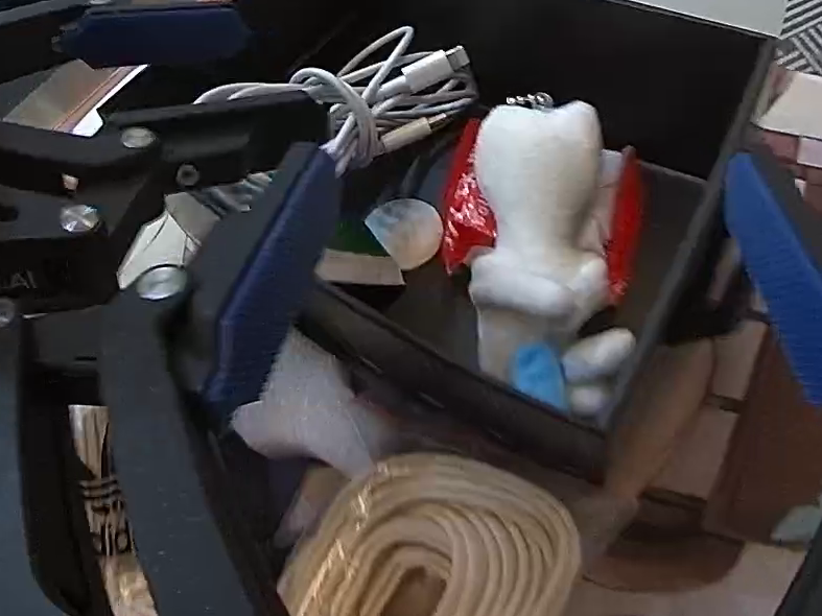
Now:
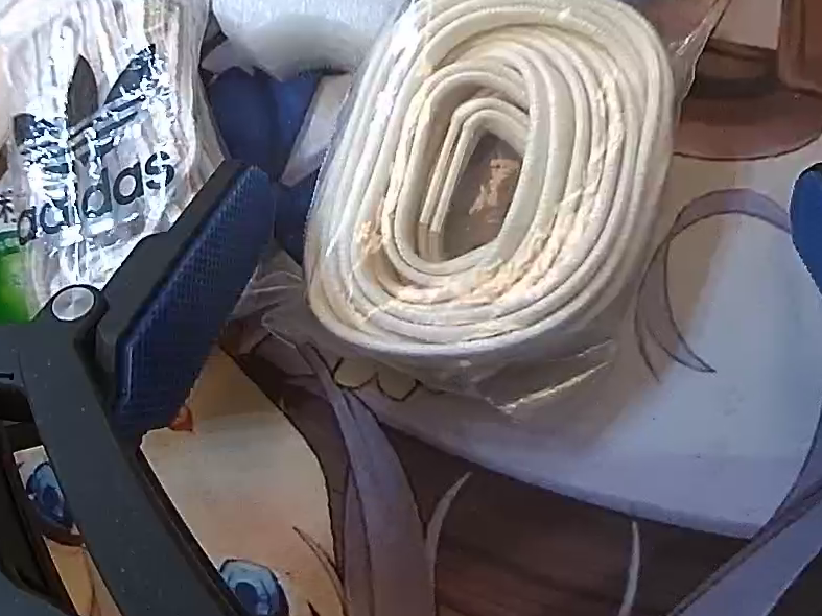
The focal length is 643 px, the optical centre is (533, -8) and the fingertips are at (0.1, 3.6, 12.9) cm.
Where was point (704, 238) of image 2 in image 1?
out of view
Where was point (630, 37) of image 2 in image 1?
[549, 530]
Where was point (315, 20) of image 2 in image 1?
[303, 446]
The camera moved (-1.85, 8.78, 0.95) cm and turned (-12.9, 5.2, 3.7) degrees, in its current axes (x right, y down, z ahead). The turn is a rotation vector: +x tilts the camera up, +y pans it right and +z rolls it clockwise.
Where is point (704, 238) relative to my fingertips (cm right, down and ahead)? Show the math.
Same point in image 1: out of view, so can't triangulate
Depth by eye ≈ 12.3 cm
Right of the camera ≈ 3.5 cm
Down from the camera ≈ 5.1 cm
From the fingertips = (right, down, depth) - fingertips = (3.5, 5.1, 12.3) - (0.1, 3.6, 12.9) = (3.4, 1.5, -0.6) cm
Between the fingers? maybe
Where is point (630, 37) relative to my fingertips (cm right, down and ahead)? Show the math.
Same point in image 1: (549, 530)
Lens distortion: too large to triangulate
Depth by eye ≈ 12.4 cm
Right of the camera = (x - centre x) × depth / focal length = (630 - 533) × 12.4 / 643 = 1.9 cm
Down from the camera = (y - centre y) × depth / focal length = (37 - (-8)) × 12.4 / 643 = 0.9 cm
From the fingertips = (right, down, depth) - fingertips = (1.9, 0.9, 12.4) - (0.1, 3.6, 12.9) = (1.8, -2.7, -0.5) cm
Between the fingers? no
